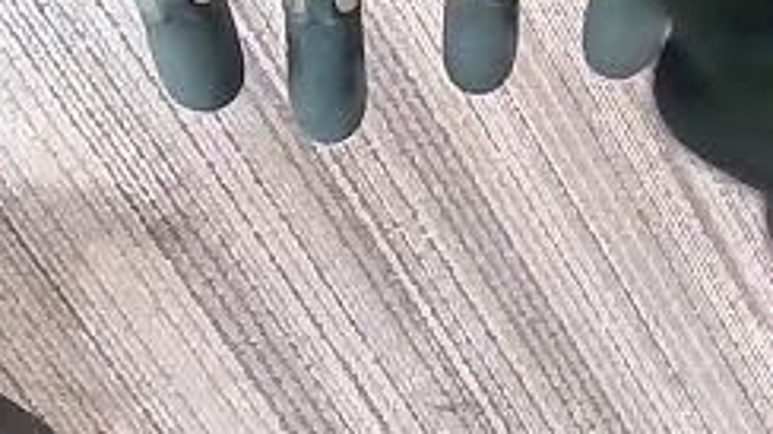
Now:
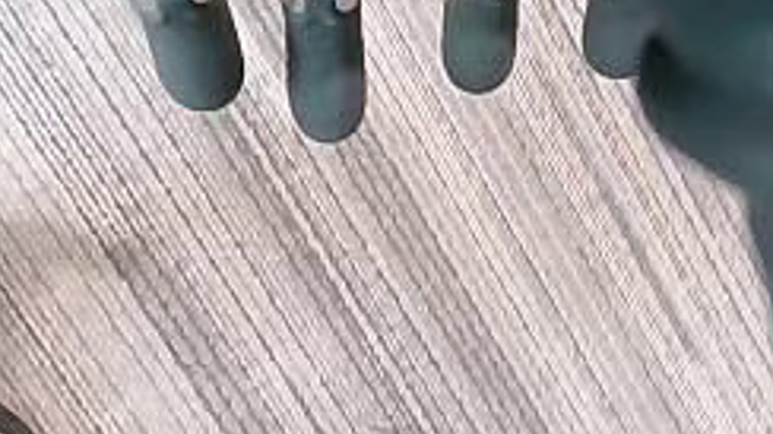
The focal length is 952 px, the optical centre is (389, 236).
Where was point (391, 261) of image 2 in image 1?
[443, 230]
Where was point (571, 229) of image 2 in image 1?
[631, 192]
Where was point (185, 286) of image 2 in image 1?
[230, 263]
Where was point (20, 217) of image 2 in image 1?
[58, 195]
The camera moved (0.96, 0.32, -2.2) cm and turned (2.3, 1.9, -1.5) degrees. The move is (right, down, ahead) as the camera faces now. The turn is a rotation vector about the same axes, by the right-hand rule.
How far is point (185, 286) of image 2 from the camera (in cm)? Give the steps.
Match in image 1: (230, 263)
Lens distortion: small
With the camera's turn undone = (230, 263) rotated by (-2.3, -1.9, 1.5) degrees = (196, 297)
Disparity in x = 196 - 185 = 11 px
Pixels from centre = 196 - 389 = -193 px
Depth = (focal length * move right - pixels from centre * move ahead) / disparity = (952 * 0.96 - (-193) * (-2.2)) / 11 = (913.92 - 424.6) / 11 = 489.32 / 11 = 44.5 cm
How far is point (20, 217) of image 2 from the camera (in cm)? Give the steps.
Match in image 1: (58, 195)
Lens distortion: small
With the camera's turn undone = (58, 195) rotated by (-2.3, -1.9, 1.5) degrees = (23, 224)
Disparity in y = 224 - 217 = 7 px, too small to triangulate
Depth by eye: about 41.3 cm
